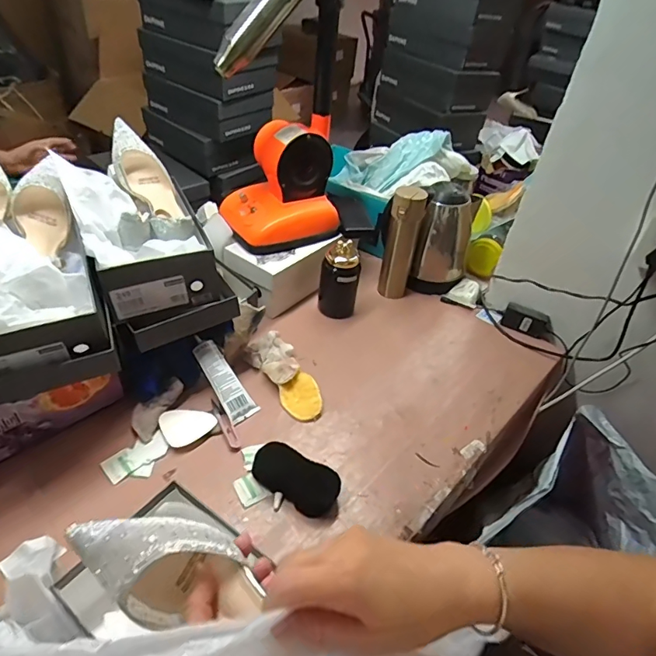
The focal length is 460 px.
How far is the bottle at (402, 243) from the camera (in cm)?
96.9
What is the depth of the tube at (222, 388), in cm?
75.7
